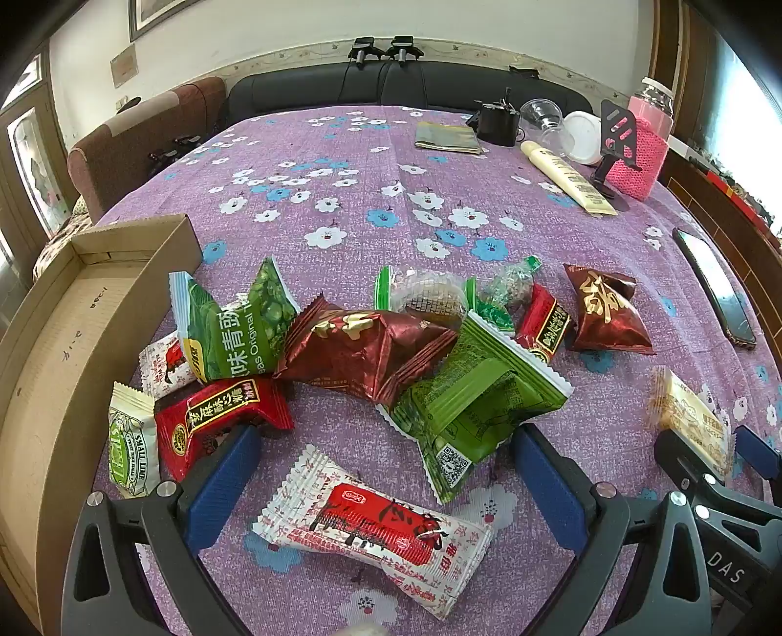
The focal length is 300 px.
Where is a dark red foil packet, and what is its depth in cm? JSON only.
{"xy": [362, 350], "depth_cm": 10.8}
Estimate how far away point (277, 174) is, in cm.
25.7
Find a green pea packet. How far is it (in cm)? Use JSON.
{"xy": [230, 328], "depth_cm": 9.6}
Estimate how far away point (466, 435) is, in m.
0.09
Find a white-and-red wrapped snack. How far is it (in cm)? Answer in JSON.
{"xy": [372, 531], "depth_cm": 8.0}
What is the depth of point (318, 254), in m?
0.18
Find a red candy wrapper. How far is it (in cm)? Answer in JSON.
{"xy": [220, 416], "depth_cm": 9.8}
